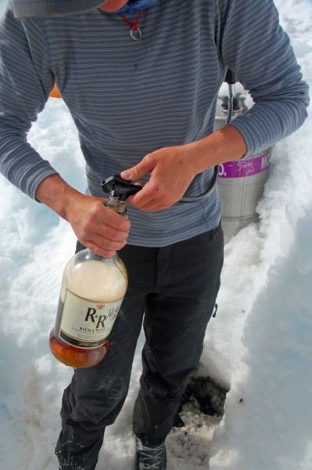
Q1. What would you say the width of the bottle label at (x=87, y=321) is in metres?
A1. 0.12 m

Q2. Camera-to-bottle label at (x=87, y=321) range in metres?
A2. 1.45 m

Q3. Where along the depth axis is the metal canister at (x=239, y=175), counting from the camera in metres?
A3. 2.53 m

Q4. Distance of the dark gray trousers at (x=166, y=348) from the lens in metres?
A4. 1.86 m

